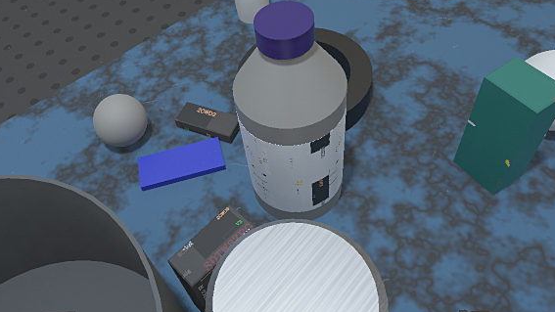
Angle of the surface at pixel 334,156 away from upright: 0 degrees
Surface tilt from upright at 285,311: 90 degrees
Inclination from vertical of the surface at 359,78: 90 degrees
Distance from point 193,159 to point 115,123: 6.5 cm
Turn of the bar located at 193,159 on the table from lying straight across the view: 15 degrees
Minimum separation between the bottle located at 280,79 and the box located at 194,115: 3.1 cm
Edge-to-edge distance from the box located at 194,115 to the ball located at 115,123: 2.2 cm
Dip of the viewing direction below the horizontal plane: 55 degrees
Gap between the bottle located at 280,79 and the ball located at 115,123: 9.5 cm
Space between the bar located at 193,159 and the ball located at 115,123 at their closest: 1.3 cm
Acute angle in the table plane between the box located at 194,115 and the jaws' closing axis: 27 degrees
